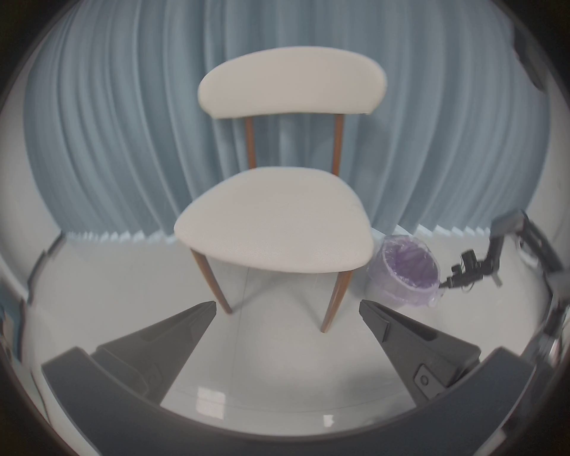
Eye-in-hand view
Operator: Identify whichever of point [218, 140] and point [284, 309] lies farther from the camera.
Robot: point [284, 309]
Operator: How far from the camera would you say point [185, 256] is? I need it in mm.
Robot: 765
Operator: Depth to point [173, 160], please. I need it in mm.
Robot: 559
